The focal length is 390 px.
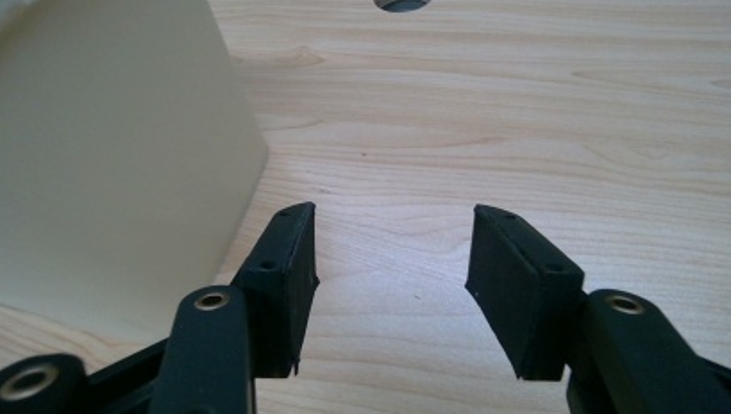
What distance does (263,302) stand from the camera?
0.073m

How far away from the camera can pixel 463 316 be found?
0.581 ft

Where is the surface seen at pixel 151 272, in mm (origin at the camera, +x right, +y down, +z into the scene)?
(-89, 27, 159)

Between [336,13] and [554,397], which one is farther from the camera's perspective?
[336,13]

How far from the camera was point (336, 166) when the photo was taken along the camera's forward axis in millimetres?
234

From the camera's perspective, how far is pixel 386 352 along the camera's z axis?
17.3 cm

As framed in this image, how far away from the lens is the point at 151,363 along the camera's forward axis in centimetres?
6.3

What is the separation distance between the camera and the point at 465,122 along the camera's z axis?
0.240m

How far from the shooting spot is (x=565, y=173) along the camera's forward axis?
0.212 m

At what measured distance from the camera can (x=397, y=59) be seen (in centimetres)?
28.1

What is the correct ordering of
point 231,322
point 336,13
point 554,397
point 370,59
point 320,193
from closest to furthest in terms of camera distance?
1. point 231,322
2. point 554,397
3. point 320,193
4. point 370,59
5. point 336,13

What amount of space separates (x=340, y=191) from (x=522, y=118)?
11.9 centimetres

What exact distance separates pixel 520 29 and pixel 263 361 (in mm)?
293

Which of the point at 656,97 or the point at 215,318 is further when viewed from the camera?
the point at 656,97

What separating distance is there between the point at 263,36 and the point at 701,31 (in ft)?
1.027

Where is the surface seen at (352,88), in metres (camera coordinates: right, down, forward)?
(-0.009, -0.083, 0.270)

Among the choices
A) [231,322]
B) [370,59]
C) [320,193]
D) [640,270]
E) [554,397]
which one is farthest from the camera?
[370,59]

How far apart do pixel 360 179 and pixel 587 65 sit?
0.555 ft

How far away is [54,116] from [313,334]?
5.09 inches

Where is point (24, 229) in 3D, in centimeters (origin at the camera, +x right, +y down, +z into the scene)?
(-9.8, 0.6, 10.9)

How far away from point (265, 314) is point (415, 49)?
0.258 meters

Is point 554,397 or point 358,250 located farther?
point 358,250

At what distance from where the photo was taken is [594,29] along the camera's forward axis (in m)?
0.272
